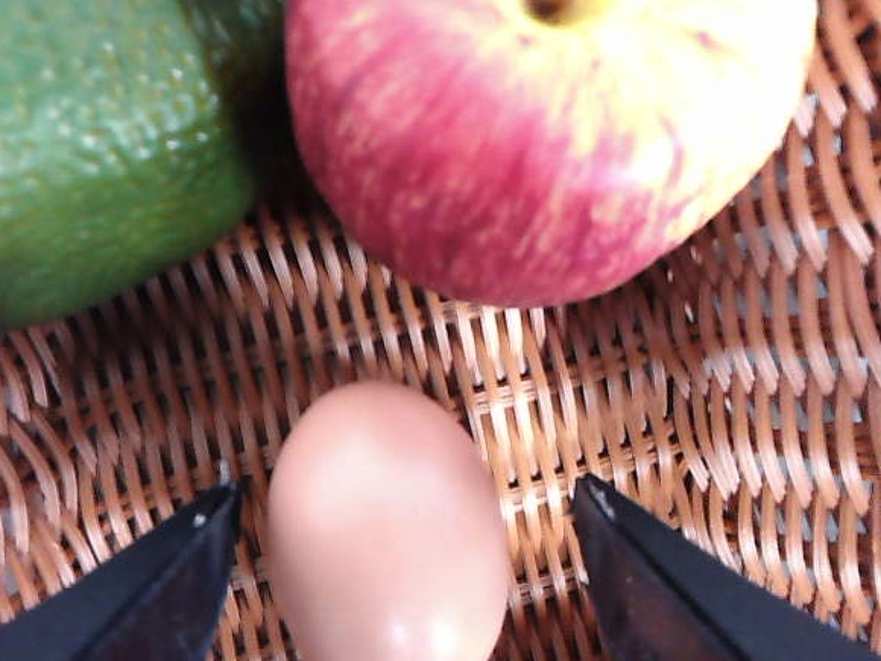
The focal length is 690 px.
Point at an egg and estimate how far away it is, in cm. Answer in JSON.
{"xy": [388, 537], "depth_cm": 11.1}
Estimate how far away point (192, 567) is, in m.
0.100
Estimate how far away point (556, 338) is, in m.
0.150
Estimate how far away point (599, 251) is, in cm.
8.8
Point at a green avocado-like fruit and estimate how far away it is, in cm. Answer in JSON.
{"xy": [63, 135], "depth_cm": 9.4}
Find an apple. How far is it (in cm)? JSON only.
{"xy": [547, 120], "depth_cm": 7.6}
